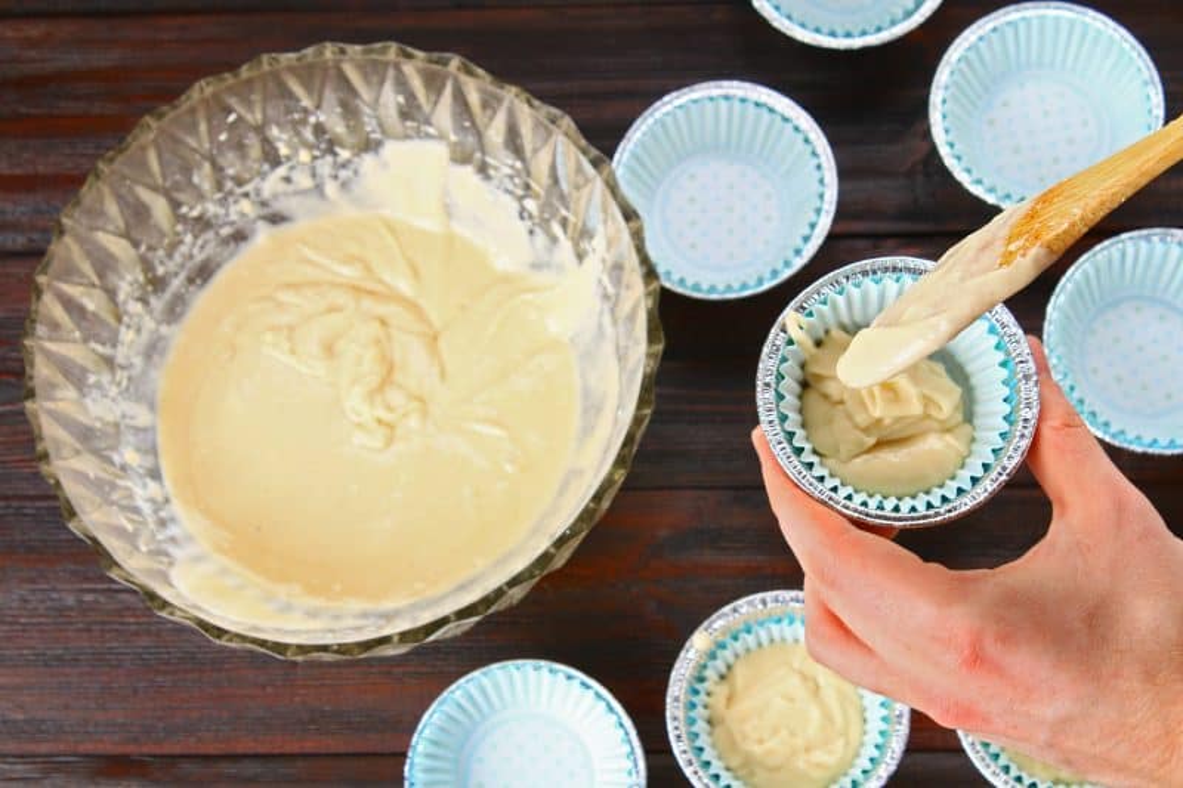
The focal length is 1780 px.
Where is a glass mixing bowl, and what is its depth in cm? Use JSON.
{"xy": [212, 218], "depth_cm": 56.8}
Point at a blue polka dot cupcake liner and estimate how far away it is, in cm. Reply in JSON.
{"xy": [963, 358], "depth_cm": 52.2}
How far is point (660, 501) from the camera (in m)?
0.605
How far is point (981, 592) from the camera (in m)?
0.489
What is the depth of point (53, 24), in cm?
62.8
